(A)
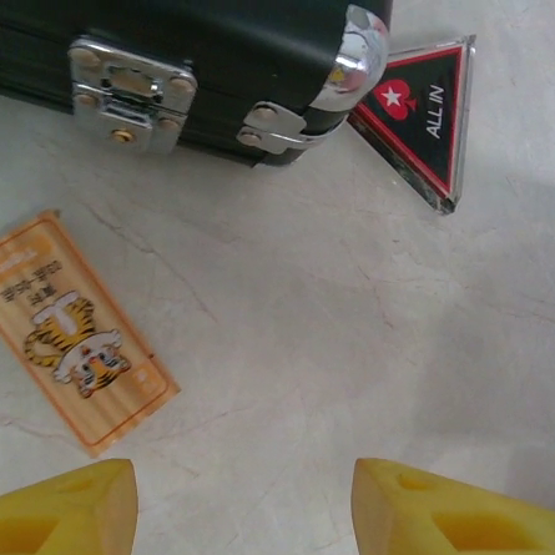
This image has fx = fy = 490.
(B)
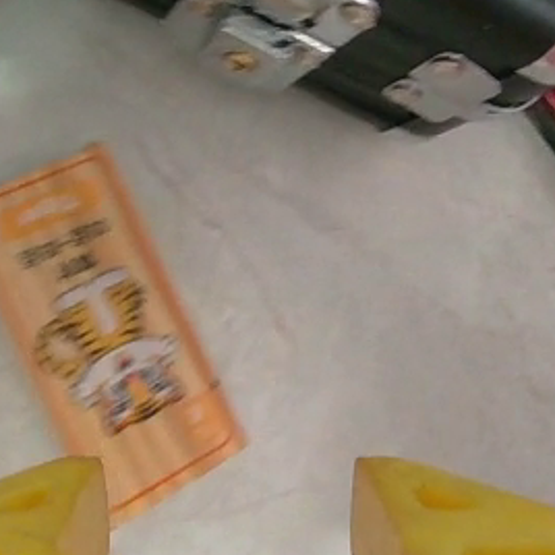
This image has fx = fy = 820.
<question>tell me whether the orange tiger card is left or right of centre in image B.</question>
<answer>left</answer>
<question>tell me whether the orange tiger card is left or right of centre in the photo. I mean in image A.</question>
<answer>left</answer>
